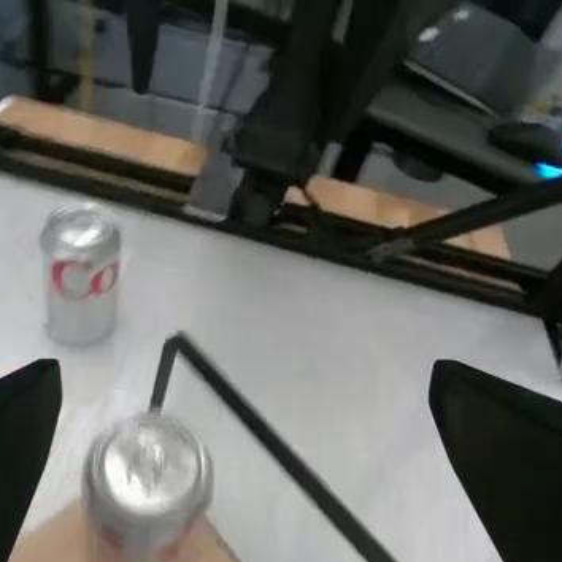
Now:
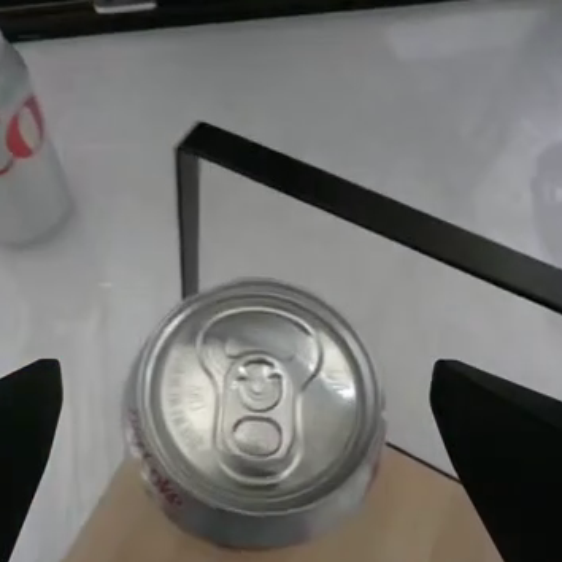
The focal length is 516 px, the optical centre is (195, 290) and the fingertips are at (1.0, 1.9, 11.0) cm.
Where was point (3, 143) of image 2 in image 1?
[89, 283]
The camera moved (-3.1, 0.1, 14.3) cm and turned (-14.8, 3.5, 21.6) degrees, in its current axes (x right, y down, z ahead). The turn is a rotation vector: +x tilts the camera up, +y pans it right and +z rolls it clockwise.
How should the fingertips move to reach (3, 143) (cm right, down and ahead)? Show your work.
Same point in image 1: (89, 283)
Lens distortion: small
With the camera's turn undone = (89, 283) rotated by (14.8, -3.5, -21.6) degrees = (32, 197)
Disparity in y = 197 - 143 = 54 px
Pixels from centre = 197 - 290 = -93 px
Depth = (focal length * move down - pixels from centre * move ahead) / disparity = (516 * 0.1 - (-93) * 14.3) / 54 = (51.6 - (-1329.9)) / 54 = 1381.5 / 54 = 25.6 cm
Right of the camera = (x - centre x) * depth / focal length = (3 - 195) * 25.6 / 516 = -9.5 cm
Down from the camera = (y - centre y) * depth / focal length = (143 - 290) * 25.6 / 516 = -7.3 cm
Offset = (right, down, depth) - fingertips = (-9.5, -7.3, 25.6) - (1.0, 1.9, 11.0) = (-10.5, -9.2, 14.6) cm
Between the fingers? no
